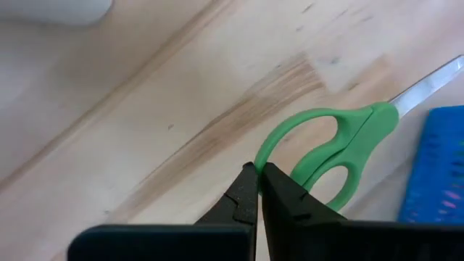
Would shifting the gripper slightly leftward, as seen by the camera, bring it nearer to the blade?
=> no
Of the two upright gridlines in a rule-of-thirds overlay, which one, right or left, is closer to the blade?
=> right
